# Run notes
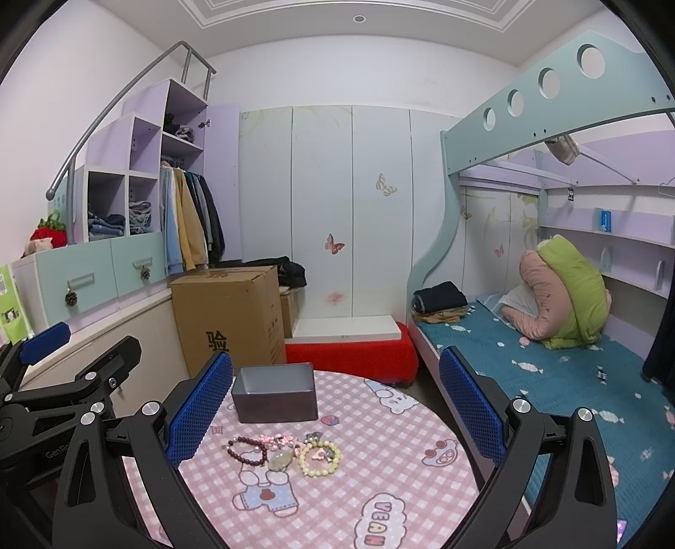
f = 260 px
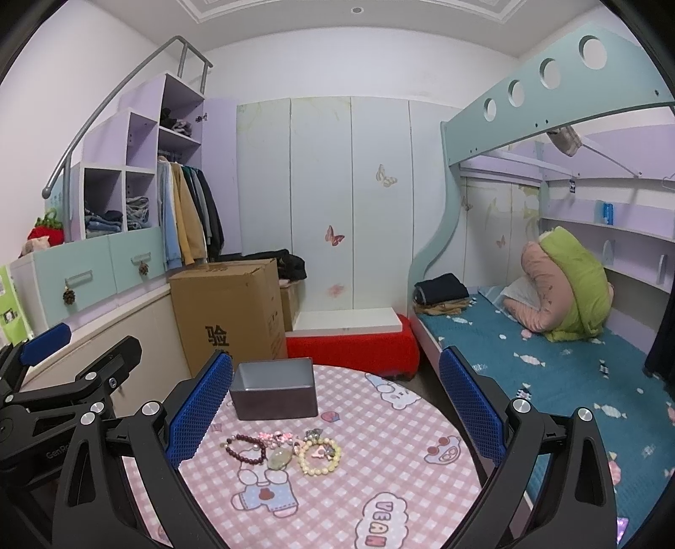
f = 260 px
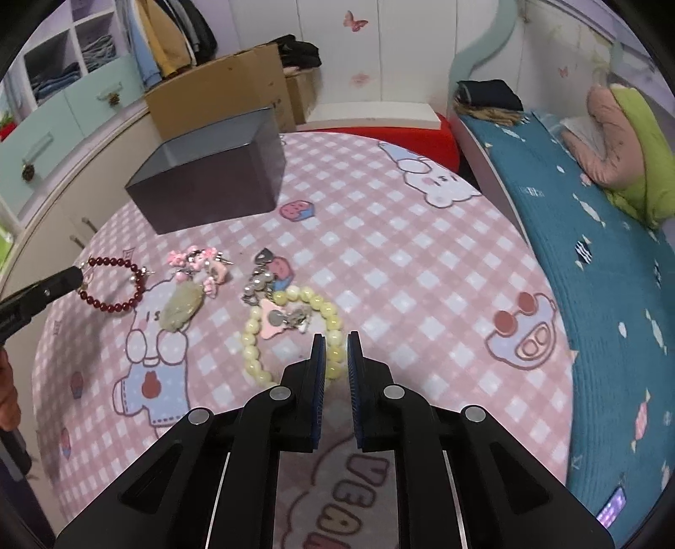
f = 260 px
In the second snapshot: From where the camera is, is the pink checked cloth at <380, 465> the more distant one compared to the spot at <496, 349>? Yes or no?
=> no
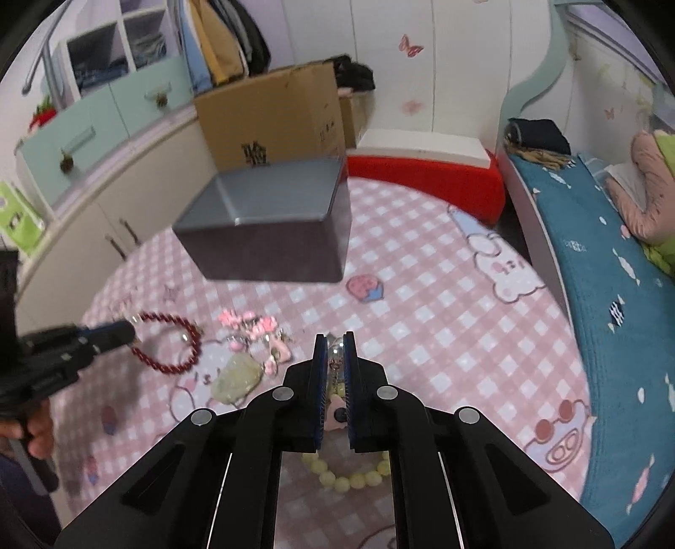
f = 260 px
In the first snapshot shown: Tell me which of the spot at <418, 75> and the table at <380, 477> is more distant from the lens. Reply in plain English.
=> The spot at <418, 75> is further away.
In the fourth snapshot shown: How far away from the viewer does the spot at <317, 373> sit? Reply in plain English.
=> The camera is 0.09 m from the spot at <317, 373>.
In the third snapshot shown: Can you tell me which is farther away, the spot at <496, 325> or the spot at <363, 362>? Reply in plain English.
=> I think the spot at <496, 325>.
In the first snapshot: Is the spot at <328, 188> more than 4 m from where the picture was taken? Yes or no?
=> no
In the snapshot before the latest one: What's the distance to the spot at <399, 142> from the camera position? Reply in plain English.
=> It's 1.07 m away.
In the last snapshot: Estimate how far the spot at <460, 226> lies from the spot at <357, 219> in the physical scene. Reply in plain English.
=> Just about 0.11 m.
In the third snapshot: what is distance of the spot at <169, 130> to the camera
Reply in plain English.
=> Close to 0.72 m.
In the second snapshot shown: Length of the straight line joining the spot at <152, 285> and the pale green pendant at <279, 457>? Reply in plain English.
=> Best guess: 1.10 m.
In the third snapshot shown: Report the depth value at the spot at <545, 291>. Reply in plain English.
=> 0.14 m from the camera.
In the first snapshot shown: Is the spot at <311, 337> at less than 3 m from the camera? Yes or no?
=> yes
